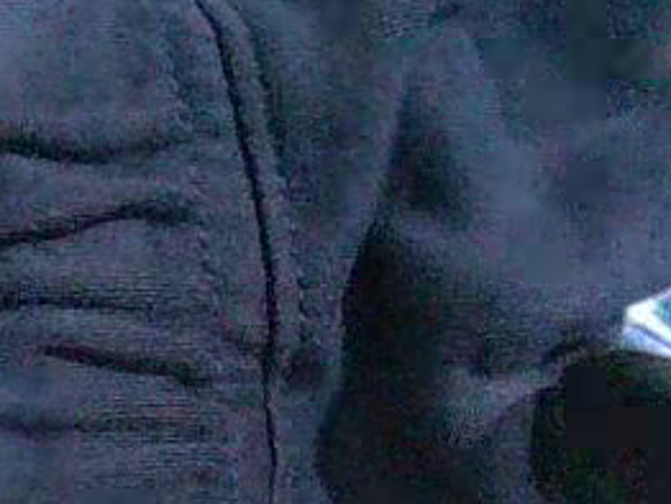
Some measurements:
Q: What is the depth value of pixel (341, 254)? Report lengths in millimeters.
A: 104 mm
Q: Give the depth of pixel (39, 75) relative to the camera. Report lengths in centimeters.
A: 9.1 cm
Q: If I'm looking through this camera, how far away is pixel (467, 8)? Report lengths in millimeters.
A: 114 mm
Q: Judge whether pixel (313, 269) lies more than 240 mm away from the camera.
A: no
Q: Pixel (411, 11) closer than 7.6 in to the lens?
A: yes
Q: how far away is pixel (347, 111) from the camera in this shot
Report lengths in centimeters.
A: 10.4 cm
